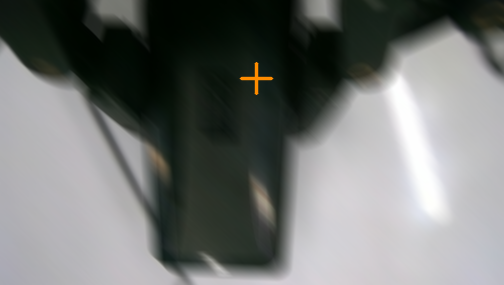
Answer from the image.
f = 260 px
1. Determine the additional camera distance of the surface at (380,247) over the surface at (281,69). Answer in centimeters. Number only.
5
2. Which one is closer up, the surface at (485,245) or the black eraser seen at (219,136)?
black eraser seen at (219,136)
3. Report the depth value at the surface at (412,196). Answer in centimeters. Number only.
12
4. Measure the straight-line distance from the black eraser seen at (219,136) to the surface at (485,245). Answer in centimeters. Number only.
13
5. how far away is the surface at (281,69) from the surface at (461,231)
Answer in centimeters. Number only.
12
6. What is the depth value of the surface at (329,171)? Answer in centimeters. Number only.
12
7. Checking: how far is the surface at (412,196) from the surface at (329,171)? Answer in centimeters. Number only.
4
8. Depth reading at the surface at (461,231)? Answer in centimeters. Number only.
12
